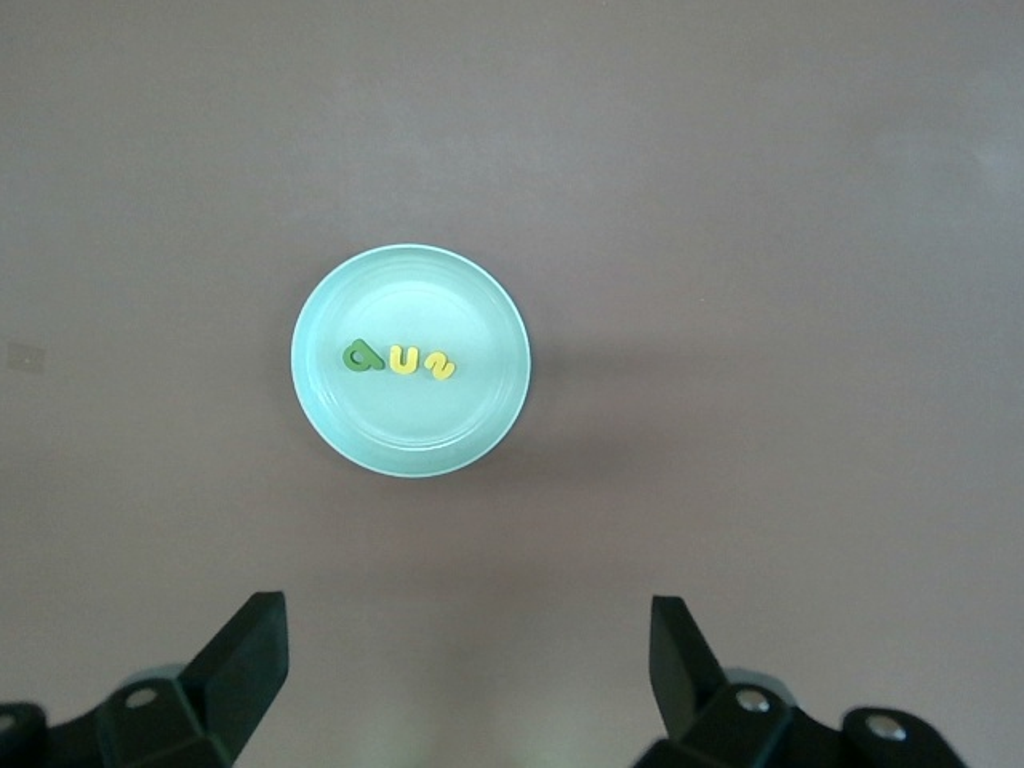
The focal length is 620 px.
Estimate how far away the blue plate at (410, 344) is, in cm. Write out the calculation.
Actual size ≈ 19.8 cm
Opposite edges: (292, 360), (530, 360)
Size in the image = 530 - 292 = 238 px
Distance = focal length · actual size / size in the image = 620 · 19.8 / 238 = 51.6 cm
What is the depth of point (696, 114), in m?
0.511
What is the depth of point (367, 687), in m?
0.610
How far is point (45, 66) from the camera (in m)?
0.477
